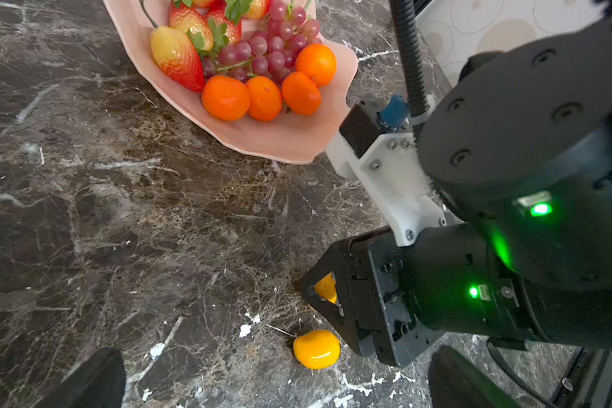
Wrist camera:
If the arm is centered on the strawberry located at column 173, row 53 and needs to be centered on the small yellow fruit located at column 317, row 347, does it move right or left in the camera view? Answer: right
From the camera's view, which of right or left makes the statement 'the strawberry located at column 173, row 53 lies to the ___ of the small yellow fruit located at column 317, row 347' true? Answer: left
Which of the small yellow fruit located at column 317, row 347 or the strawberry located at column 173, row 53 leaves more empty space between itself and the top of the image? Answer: the small yellow fruit
